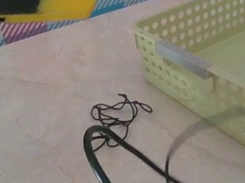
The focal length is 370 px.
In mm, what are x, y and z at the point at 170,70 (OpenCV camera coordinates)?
(55, -24, 429)

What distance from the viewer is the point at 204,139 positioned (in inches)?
15.49

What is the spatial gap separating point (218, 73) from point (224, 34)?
23.1 centimetres

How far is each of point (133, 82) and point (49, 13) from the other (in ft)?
1.02

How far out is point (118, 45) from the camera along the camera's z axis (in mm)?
598

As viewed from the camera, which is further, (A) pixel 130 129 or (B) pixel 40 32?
(B) pixel 40 32

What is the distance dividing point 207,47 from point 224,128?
7.36 inches

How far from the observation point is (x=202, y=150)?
0.38m

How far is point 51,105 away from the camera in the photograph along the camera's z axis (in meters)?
0.48

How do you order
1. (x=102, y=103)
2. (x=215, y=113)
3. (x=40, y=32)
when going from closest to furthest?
(x=215, y=113)
(x=102, y=103)
(x=40, y=32)

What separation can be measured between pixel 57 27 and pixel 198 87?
1.411ft

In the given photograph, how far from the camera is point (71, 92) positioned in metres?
0.50

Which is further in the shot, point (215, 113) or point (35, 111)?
point (35, 111)

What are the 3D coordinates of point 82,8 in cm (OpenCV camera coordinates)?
(-2.2, -4.7, 21.1)

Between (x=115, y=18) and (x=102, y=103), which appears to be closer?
(x=102, y=103)

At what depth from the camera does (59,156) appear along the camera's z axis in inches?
15.68

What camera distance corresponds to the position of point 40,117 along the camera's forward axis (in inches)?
18.19

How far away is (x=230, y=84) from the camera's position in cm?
34.7

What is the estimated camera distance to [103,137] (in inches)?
16.20

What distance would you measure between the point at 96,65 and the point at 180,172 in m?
0.24

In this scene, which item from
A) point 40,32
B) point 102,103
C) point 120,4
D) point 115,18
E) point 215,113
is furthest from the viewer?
point 120,4

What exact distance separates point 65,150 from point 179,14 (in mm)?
235

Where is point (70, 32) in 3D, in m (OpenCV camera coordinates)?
(-0.092, -0.105, 0.662)
